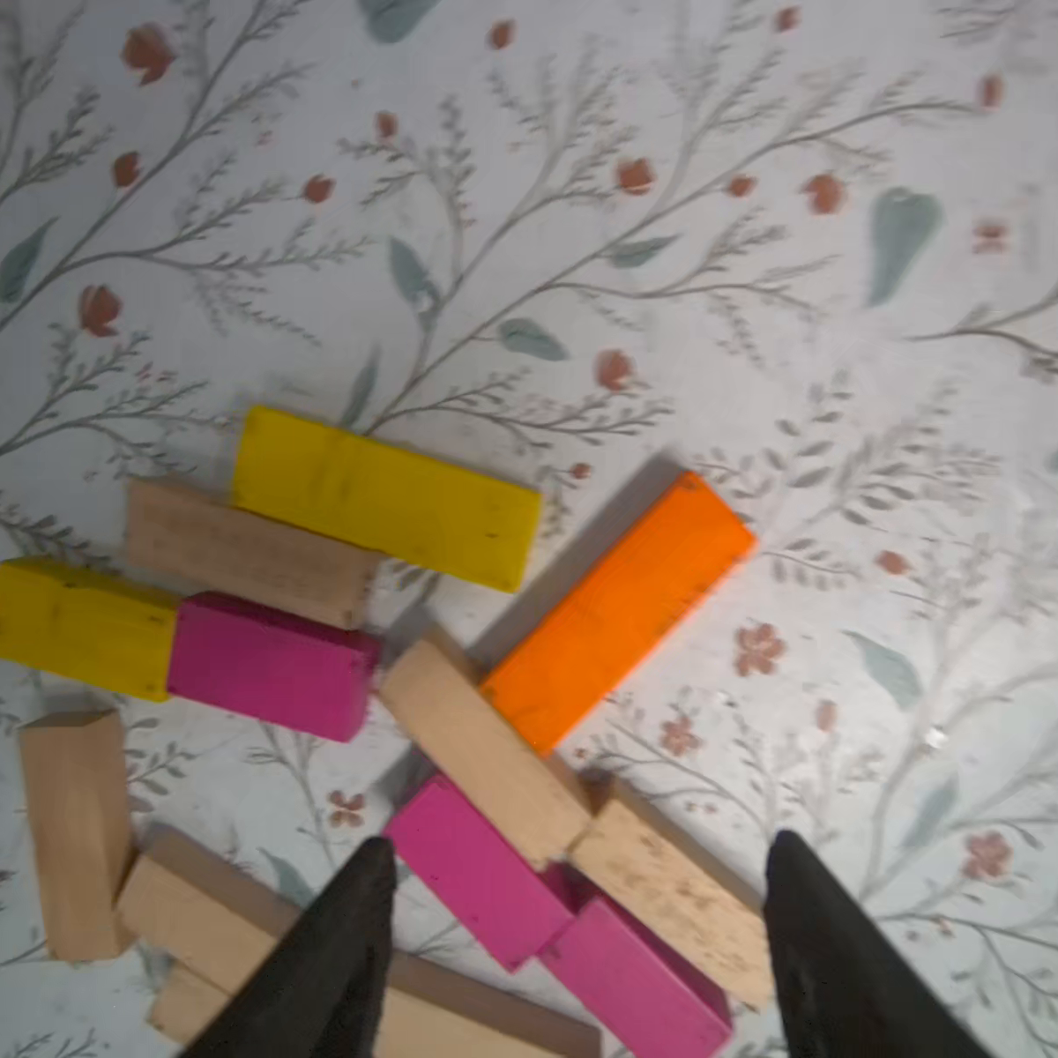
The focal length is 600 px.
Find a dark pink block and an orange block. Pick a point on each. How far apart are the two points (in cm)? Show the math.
Dark pink block: pixel (638, 986), depth ≈ 18.3 cm
Orange block: pixel (679, 548), depth ≈ 17.1 cm
Offset across the image ≈ 12.7 cm
Depth offset = 18.3 - 17.1 = 1.2 cm
Distance = √(offset across the image² + depth offset²) = √(12.7² + 1.2²) = 12.8 cm
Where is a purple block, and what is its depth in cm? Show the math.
Location: (262, 663)
Edge pixels: (174, 638), (369, 692)
Span in the image = √((369 - 174)² + (692 - 638)²) = 202 px
Actual span ≈ 6.2 cm
Depth = focal length × actual span / span in the image = 600 × 6.2 / 202 = 18.4 cm
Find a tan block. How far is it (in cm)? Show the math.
Location: (74, 743)
Edge pixels: (69, 713), (92, 959)
Span in the image = √((92 - 69)² + (959 - 713)²) = 247 px
Actual span ≈ 7.6 cm
Depth = focal length × actual span / span in the image = 600 × 7.6 / 247 = 18.5 cm
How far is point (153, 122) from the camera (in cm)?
18.2
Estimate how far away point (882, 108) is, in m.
0.170
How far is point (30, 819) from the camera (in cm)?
19.1
